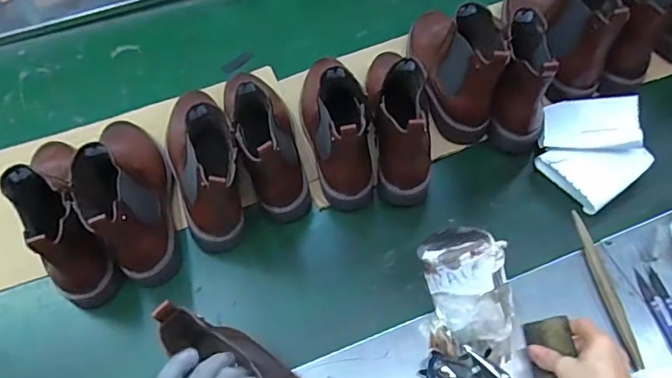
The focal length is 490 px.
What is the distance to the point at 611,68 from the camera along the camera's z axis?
30.77 inches

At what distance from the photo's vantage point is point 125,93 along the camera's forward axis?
0.864m

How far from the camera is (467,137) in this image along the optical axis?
722mm

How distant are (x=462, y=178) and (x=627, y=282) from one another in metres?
0.254

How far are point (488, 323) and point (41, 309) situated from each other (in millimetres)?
575

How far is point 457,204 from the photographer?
72.1 centimetres

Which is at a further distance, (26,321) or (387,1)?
(387,1)

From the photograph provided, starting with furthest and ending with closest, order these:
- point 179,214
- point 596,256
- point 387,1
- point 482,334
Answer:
point 387,1, point 179,214, point 596,256, point 482,334

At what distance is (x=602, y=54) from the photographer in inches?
28.12

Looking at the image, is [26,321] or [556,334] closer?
[556,334]

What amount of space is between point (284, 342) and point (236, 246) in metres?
0.164

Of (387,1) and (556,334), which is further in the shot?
(387,1)

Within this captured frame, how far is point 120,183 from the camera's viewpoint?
57.6 cm

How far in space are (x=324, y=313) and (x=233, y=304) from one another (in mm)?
124

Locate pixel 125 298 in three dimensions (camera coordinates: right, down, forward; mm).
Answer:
(-288, 150, 665)

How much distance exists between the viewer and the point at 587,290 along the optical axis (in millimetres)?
600

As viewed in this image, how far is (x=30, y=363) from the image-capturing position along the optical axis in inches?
25.30

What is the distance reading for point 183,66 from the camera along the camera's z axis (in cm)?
91.3

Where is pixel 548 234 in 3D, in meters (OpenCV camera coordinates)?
(0.300, 0.065, 0.688)

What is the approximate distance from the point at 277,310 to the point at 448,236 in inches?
10.15

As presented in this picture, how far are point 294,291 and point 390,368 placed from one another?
0.566ft

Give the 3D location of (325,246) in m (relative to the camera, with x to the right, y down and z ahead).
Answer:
(-0.015, 0.083, 0.703)

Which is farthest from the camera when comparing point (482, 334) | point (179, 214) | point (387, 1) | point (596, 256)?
point (387, 1)
